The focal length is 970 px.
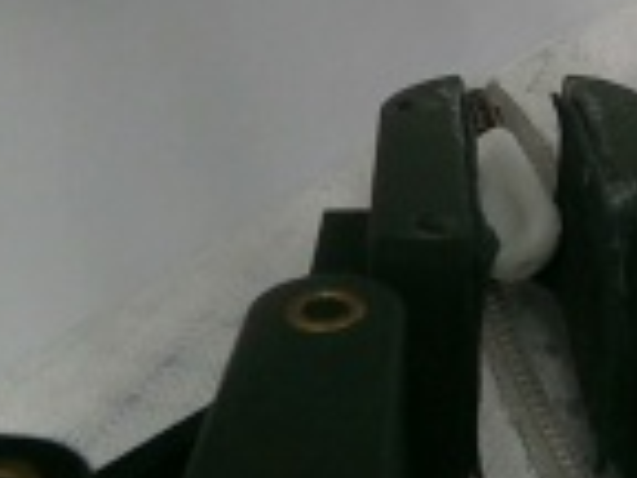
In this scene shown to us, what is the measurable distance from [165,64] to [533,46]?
5.9 centimetres

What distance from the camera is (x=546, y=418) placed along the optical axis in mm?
95

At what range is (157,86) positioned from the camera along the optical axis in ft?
0.50

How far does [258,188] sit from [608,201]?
0.07 meters

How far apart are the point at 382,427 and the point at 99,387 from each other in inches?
3.24

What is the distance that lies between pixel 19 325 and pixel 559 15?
3.52 inches

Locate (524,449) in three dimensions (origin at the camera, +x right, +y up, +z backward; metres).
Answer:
(0.021, -0.021, -0.098)

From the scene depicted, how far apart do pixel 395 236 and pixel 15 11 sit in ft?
0.40

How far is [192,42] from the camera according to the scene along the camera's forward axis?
0.15 m

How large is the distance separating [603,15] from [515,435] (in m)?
0.06

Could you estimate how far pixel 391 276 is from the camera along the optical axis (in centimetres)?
7.4

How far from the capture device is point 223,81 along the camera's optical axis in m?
0.15

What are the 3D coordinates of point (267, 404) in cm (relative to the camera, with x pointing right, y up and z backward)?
(-0.3, -1.0, -6.1)

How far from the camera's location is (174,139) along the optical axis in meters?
0.15

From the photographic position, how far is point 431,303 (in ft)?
0.24

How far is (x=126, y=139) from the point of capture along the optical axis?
0.15m

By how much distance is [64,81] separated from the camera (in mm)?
162

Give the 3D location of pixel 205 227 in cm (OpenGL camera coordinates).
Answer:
(-1.5, 0.2, -14.1)
